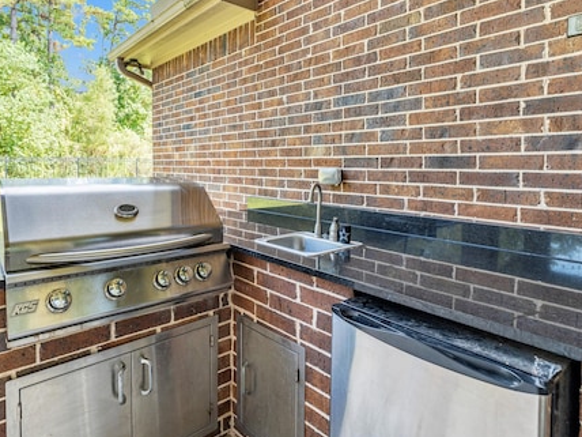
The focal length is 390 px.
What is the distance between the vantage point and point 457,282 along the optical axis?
1.37 metres

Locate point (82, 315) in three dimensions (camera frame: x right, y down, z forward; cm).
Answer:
(-86, 39, 152)

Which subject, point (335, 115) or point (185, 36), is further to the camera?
point (185, 36)

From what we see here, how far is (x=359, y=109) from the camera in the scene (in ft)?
7.53

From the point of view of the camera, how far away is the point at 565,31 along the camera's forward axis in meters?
1.60

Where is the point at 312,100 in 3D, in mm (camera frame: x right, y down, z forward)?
(129, -782, 2565)

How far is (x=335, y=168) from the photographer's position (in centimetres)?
244

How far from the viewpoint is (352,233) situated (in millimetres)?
2267

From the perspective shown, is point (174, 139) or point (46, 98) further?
point (46, 98)

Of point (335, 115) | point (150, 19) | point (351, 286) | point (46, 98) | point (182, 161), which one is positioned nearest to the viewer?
point (351, 286)

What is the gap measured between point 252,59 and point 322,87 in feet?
2.70

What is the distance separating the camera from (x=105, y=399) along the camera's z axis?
171cm

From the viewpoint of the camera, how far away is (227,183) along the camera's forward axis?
337 cm

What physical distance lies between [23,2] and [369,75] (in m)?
12.4

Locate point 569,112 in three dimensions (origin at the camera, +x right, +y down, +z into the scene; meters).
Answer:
(1.06, -0.41, 1.61)

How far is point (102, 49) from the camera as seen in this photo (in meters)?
11.5

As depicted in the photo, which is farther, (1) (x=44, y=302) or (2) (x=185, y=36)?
(2) (x=185, y=36)

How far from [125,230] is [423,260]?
1.28 meters

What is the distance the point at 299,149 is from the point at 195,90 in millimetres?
1589

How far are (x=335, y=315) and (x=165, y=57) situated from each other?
3581mm

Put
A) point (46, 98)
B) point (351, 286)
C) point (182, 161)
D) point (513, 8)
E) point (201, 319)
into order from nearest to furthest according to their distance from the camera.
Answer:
point (351, 286) → point (513, 8) → point (201, 319) → point (182, 161) → point (46, 98)

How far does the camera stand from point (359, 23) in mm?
2250

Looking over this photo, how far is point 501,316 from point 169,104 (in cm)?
382
